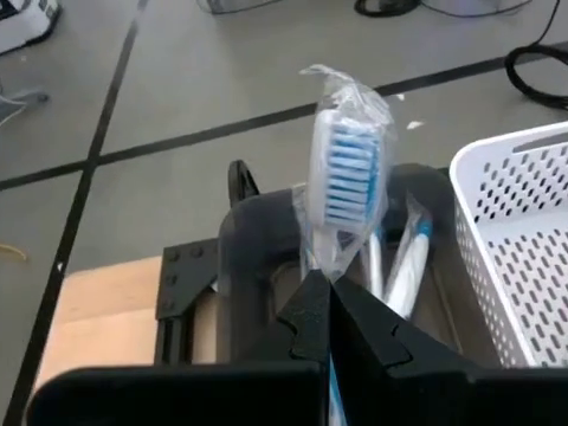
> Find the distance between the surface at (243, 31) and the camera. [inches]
around 84.3 in
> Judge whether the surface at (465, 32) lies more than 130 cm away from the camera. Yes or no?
yes
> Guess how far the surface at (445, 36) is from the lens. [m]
around 1.676 m
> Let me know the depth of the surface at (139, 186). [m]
around 1.600 m
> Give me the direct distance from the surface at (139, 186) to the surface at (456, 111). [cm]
around 127.6 cm
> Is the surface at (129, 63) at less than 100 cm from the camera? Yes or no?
no
